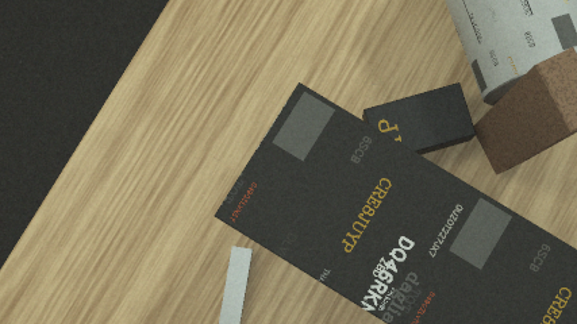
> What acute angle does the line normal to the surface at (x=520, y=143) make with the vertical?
90 degrees
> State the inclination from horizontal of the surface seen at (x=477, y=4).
54 degrees
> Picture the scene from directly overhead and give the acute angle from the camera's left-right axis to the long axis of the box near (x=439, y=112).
16 degrees
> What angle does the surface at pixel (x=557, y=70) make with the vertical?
90 degrees
